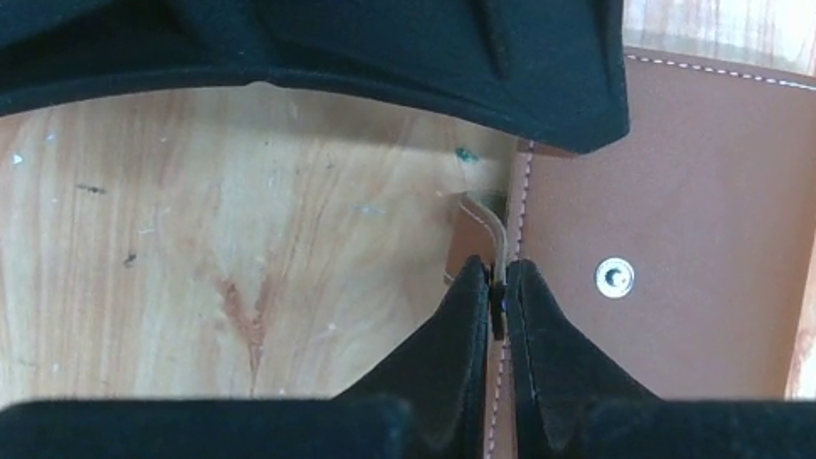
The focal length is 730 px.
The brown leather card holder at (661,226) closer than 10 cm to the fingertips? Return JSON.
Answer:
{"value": true}
